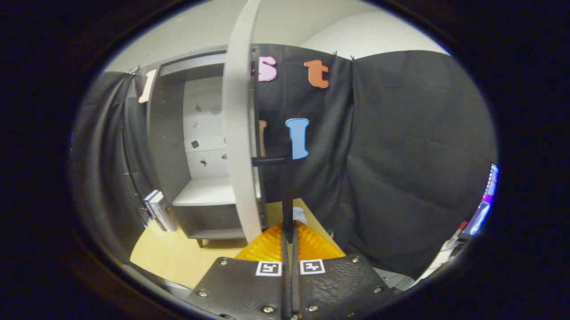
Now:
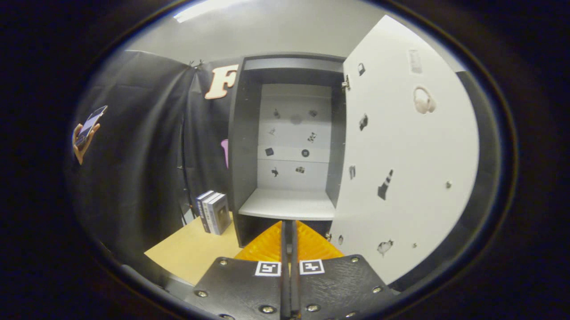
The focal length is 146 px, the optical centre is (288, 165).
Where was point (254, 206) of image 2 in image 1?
[187, 197]
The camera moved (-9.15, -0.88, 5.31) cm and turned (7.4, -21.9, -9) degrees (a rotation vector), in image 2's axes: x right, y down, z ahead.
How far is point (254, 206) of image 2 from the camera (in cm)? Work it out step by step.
Match in image 1: (187, 197)
Lens distortion: too large to triangulate
Depth by eye ≈ 48.4 cm
